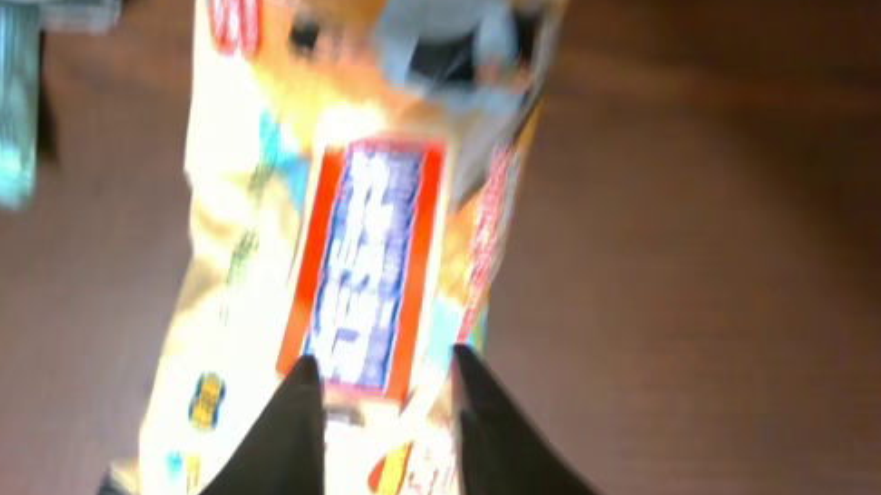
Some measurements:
Is advancing the gripper 20 centimeters too little to take its fingertips up to the snack bag at column 372, row 49? True or false?
false

If the gripper kept going straight, would its path pass the snack bag at column 372, row 49 more than 1.9 centimeters away? True or false?
true

